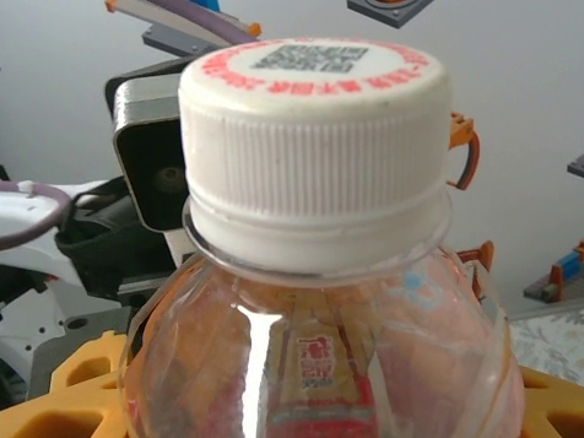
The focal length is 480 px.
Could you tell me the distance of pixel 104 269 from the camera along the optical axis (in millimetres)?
268

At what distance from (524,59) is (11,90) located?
2.239ft

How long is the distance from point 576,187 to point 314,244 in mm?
808

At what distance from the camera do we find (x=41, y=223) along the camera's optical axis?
12.13 inches

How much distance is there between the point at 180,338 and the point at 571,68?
739mm

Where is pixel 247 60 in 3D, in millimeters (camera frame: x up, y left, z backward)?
(20, 6, -62)

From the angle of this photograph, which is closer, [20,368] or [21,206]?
[21,206]

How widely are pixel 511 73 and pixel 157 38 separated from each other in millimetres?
473

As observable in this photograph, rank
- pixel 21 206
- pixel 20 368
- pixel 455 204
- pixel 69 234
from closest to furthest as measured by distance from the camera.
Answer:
pixel 69 234
pixel 21 206
pixel 20 368
pixel 455 204

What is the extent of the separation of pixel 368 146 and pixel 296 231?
0.49 inches

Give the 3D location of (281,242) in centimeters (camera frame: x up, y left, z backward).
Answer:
(-0.3, 0.1, -5.6)

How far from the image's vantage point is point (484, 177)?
0.718 m

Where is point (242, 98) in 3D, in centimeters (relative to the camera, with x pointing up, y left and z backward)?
(1.3, 0.5, -5.2)

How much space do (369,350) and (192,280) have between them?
0.092ft

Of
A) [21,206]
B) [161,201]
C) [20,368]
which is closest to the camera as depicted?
[161,201]

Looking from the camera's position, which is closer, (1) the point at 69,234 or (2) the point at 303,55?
(2) the point at 303,55

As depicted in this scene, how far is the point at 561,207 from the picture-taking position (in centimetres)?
74.6

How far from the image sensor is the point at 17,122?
0.662 meters

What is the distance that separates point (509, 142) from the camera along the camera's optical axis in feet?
2.273

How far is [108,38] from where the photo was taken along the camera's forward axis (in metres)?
0.613

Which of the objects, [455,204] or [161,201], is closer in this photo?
[161,201]

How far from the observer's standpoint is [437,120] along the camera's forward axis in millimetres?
56

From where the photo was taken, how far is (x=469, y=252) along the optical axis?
2.564 ft
